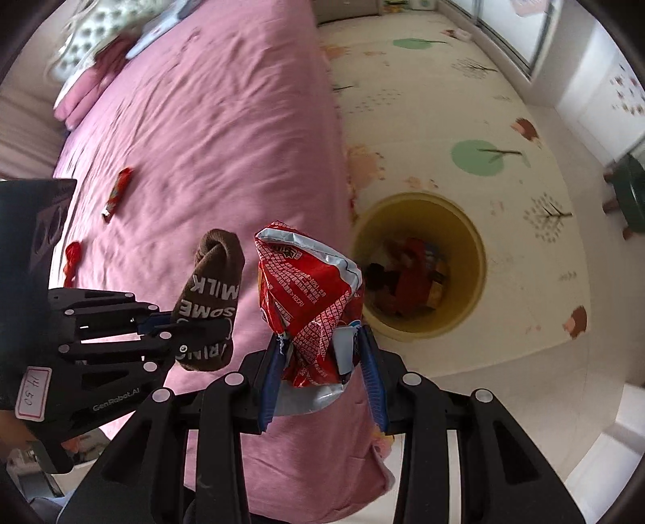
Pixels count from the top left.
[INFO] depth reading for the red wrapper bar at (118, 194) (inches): 12.7
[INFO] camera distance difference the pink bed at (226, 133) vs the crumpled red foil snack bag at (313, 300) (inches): 6.9
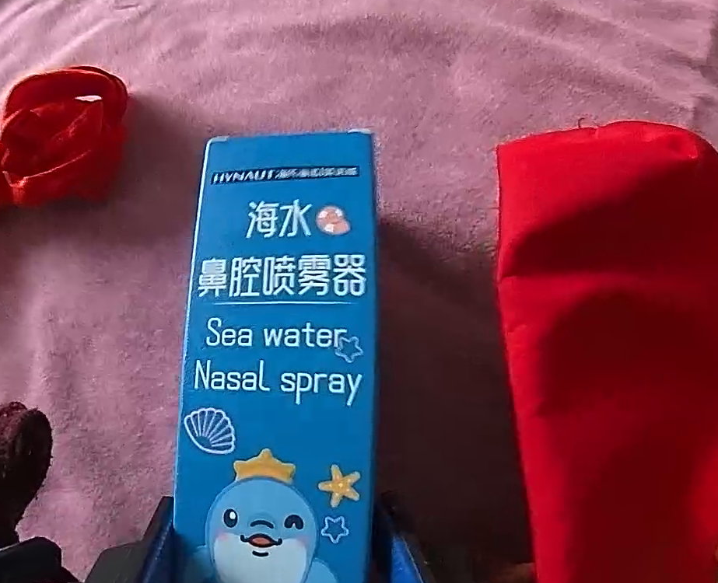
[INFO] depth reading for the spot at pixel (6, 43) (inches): 8.4
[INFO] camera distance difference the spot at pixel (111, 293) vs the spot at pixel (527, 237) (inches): 2.2
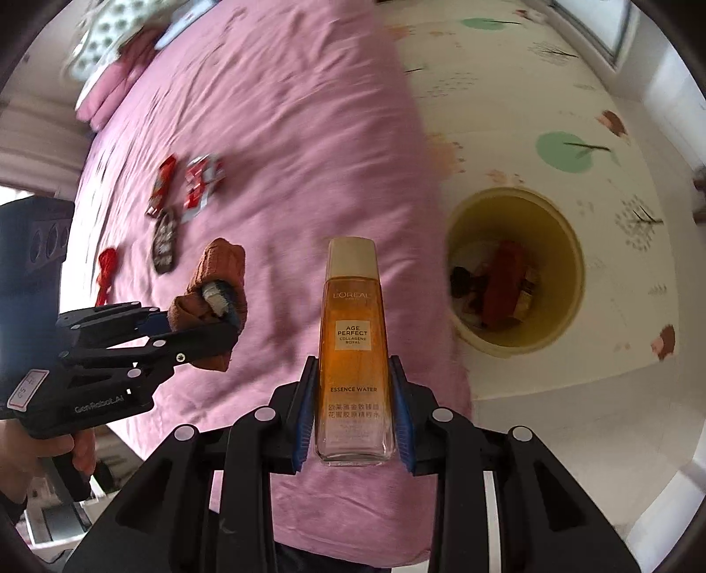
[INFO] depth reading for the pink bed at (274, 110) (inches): 10.4
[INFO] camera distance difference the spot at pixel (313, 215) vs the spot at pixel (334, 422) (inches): 5.6
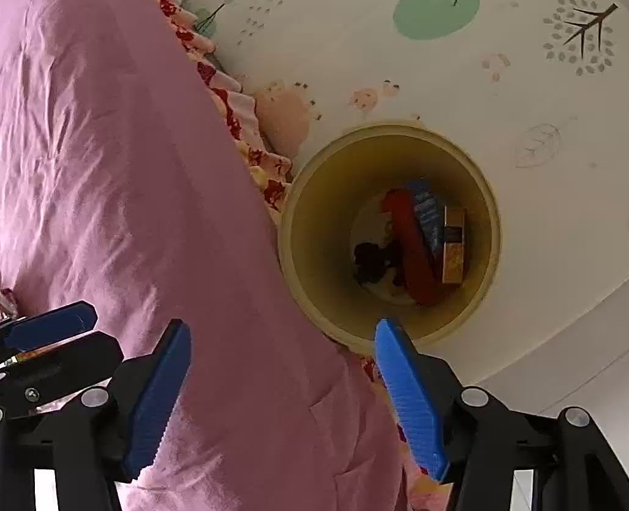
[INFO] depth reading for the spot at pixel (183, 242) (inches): 12.7
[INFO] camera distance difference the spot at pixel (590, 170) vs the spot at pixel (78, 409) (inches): 19.3
